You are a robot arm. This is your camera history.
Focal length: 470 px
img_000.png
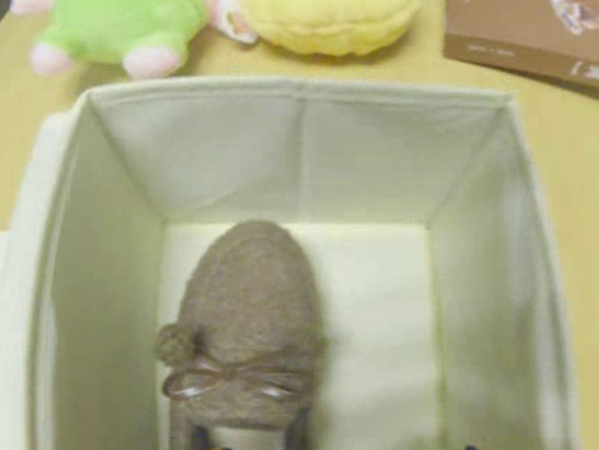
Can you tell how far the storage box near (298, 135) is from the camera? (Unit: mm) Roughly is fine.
231
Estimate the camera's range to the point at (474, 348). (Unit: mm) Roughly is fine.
232
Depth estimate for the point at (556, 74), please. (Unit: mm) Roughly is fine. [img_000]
402
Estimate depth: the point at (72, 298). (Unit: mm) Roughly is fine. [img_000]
190
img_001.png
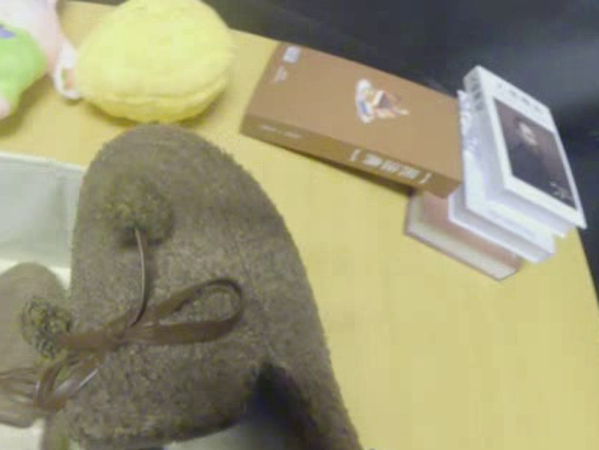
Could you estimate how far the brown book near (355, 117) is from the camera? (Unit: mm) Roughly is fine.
538
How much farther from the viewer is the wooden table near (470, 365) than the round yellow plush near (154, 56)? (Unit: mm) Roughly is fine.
72
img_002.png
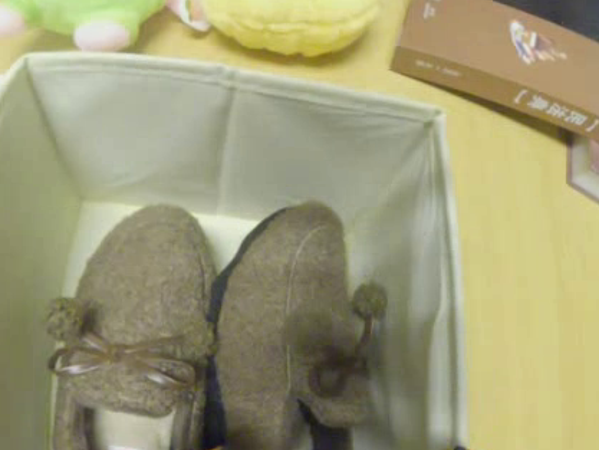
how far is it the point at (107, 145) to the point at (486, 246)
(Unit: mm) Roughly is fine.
309
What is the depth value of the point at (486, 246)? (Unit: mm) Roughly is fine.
382
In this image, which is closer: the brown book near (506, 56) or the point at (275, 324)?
point at (275, 324)
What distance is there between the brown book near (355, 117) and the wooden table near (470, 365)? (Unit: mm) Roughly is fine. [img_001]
355
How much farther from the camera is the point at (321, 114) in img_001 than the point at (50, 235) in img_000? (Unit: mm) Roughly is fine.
348
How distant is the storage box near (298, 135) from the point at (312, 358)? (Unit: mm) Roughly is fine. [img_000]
126
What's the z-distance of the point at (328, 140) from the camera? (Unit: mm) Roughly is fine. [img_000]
233
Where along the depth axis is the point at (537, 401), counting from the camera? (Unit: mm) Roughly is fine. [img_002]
326
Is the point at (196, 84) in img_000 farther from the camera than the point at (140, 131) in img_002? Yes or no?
no
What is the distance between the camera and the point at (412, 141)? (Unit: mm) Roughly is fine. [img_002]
220
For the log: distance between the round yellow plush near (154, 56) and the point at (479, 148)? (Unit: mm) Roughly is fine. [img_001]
411
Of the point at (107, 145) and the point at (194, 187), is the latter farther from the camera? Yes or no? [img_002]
yes
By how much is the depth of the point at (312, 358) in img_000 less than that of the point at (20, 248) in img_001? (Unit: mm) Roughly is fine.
95
